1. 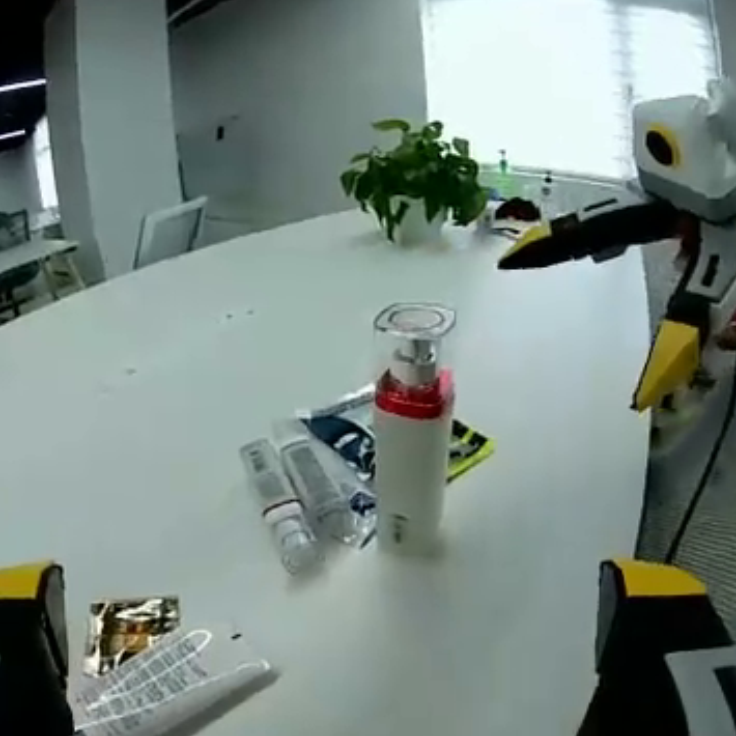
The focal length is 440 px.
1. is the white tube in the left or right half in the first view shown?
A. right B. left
B. left
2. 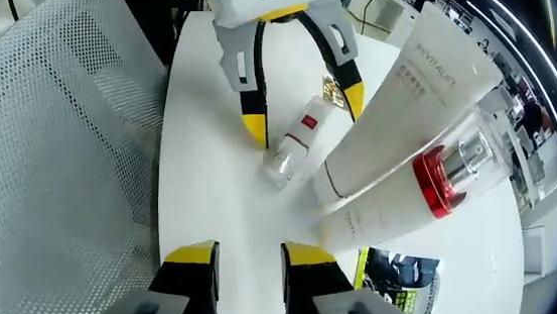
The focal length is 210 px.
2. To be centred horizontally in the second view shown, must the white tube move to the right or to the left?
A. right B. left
B. left
